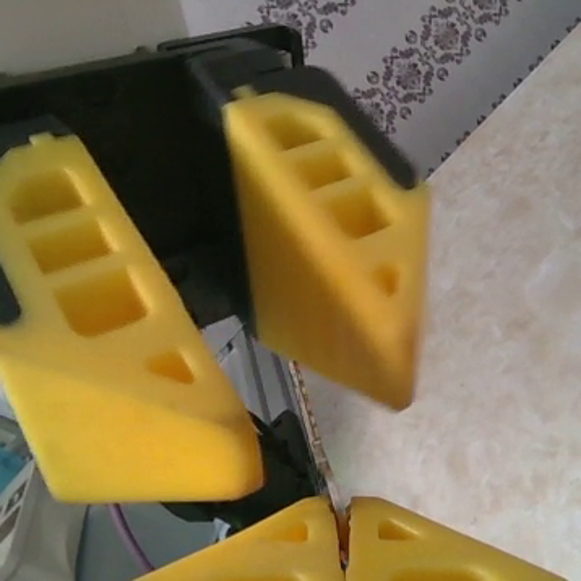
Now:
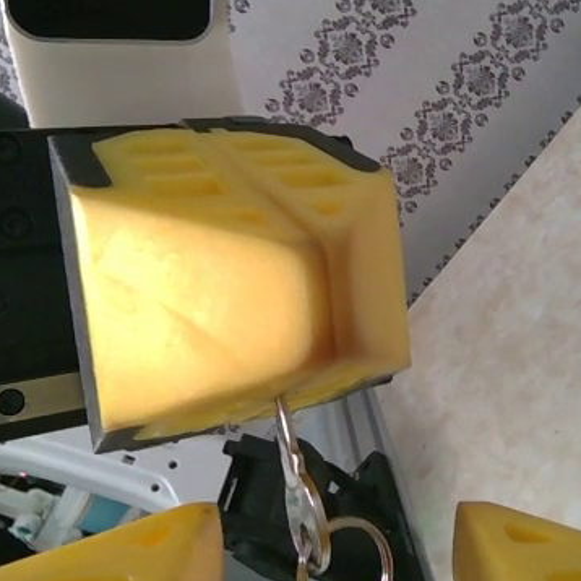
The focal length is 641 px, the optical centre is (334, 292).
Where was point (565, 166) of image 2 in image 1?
[479, 159]
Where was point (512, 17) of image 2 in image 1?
[441, 20]
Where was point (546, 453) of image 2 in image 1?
[451, 403]
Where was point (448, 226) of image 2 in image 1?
hidden
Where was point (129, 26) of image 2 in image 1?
moved
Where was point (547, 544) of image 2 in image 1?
on the gripper
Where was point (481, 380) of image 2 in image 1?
hidden
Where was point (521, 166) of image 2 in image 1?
[437, 161]
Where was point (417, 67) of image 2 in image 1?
[352, 54]
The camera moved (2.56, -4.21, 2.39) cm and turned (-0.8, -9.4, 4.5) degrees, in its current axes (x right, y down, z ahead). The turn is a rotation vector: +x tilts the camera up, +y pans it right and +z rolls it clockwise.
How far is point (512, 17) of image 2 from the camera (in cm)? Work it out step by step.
In image 1: (441, 20)
Lens distortion: small
With the camera's turn undone = (441, 20) rotated by (0.8, 9.4, -4.5) degrees = (531, -14)
Parallax in y = -14 − 17 = -31 px
Pixels from centre = -14 − 292 = -306 px
Depth = (focal length × move down − pixels from centre × move ahead) ÷ parallax = (641 × (-4.21) − (-306) × 2.39) ÷ (-31) = (-2698.61 − (-731.34)) ÷ (-31) = -1967.27 ÷ (-31) = 63.5 cm
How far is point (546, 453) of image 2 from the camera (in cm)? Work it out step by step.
In image 1: (451, 403)
Lens distortion: small
With the camera's turn undone = (451, 403) rotated by (0.8, 9.4, -4.5) degrees = (572, 385)
Parallax in y = 385 − 453 = -68 px
Pixels from centre = 385 − 292 = 93 px
Depth = (focal length × move down − pixels from centre × move ahead) ÷ parallax = (641 × (-4.21) − 93 × 2.39) ÷ (-68) = (-2698.61 − 222.27) ÷ (-68) = -2920.88 ÷ (-68) = 43.0 cm
